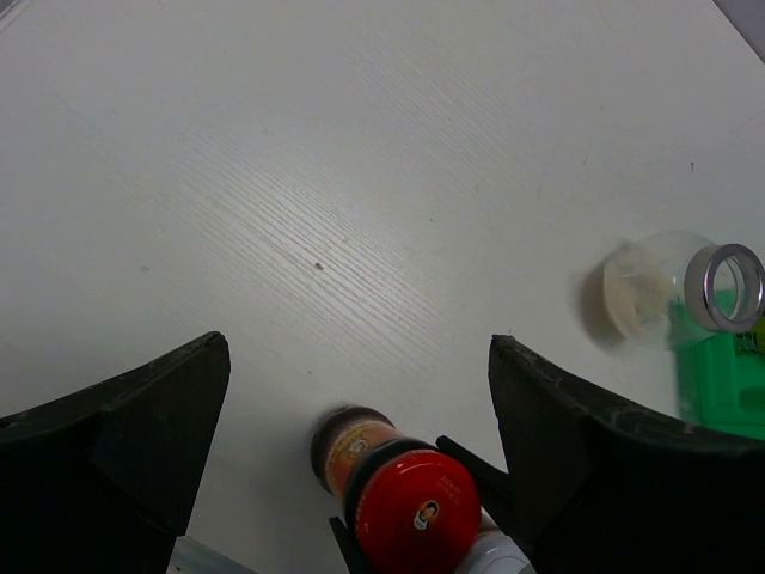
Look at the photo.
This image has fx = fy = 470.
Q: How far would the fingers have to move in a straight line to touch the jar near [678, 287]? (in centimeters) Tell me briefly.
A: Roughly 31.5 cm.
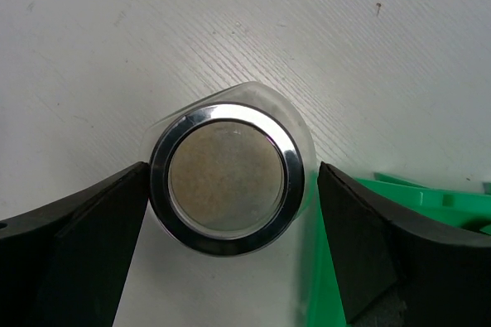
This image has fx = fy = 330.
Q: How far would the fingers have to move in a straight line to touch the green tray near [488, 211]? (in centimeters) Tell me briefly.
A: Roughly 14.3 cm.
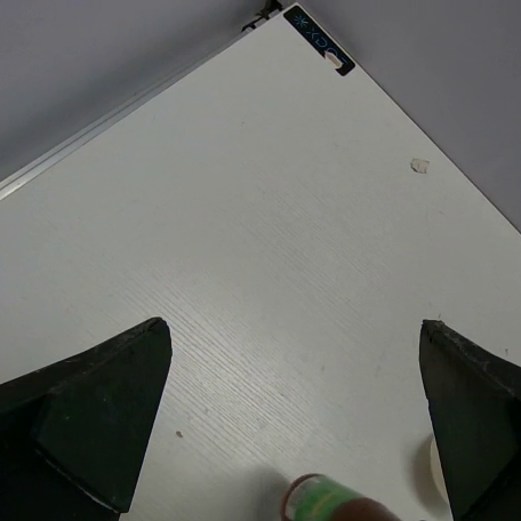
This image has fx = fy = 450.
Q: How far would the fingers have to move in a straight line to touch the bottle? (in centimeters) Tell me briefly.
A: Roughly 19.4 cm.
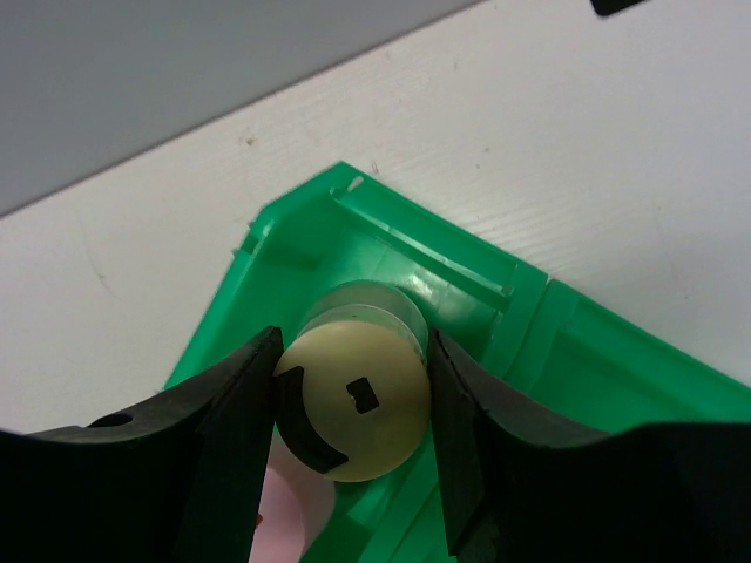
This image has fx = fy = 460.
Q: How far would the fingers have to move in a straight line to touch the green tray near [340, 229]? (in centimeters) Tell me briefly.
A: Roughly 12.4 cm.
